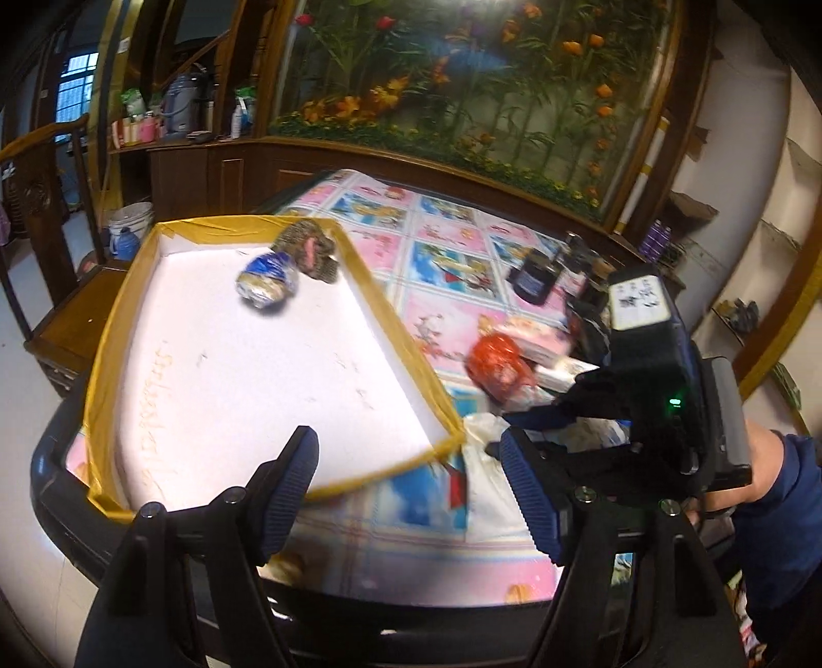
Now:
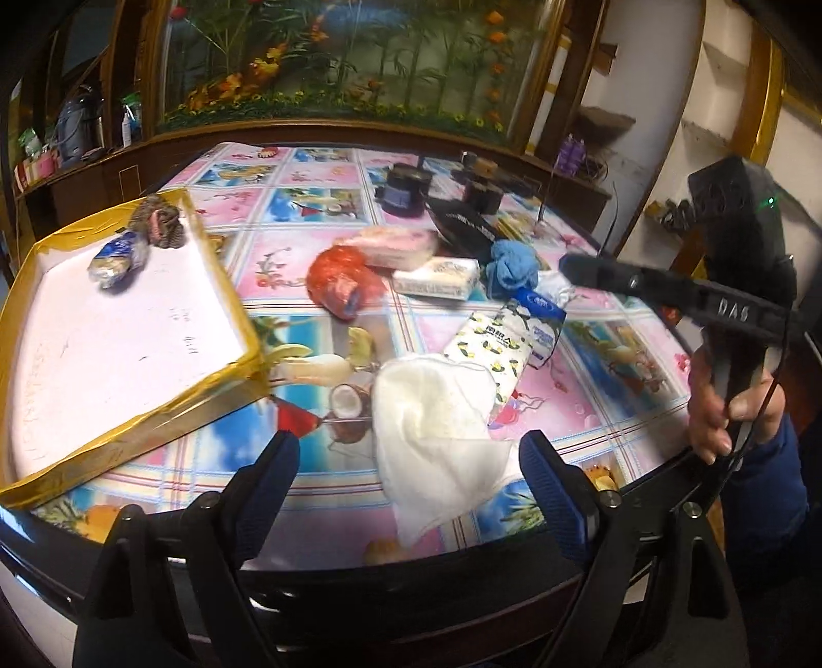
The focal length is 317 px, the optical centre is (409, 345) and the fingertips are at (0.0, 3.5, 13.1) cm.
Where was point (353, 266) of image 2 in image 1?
[514, 358]
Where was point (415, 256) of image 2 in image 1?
[559, 358]
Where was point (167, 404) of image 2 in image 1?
[385, 469]
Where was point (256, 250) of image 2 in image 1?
[410, 309]
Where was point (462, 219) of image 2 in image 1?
[596, 327]
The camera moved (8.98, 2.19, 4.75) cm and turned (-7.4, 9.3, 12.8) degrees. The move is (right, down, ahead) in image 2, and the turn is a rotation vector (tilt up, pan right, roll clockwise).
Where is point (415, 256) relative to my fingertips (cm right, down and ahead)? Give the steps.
In image 1: (559, 358)
Lens distortion: too large to triangulate
Depth ≈ 25.8 cm
Right of the camera ≈ 0.5 cm
Down from the camera ≈ -7.5 cm
Offset = (right, down, depth) - fingertips = (0.5, -7.5, 25.8) - (0.0, 3.5, 13.1) = (0.5, -11.0, 12.7) cm
Is that point where the fingertips would close? no
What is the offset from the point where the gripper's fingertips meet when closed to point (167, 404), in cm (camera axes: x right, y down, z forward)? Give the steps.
In image 1: (385, 469)
Lens distortion: too large to triangulate
Depth ≈ 11.5 cm
Right of the camera ≈ -11.4 cm
Down from the camera ≈ 2.8 cm
Offset = (right, down, depth) - fingertips = (-11.4, 2.8, 11.5) - (0.0, 3.5, 13.1) = (-11.4, -0.7, -1.6) cm
Is that point where the fingertips would close? no
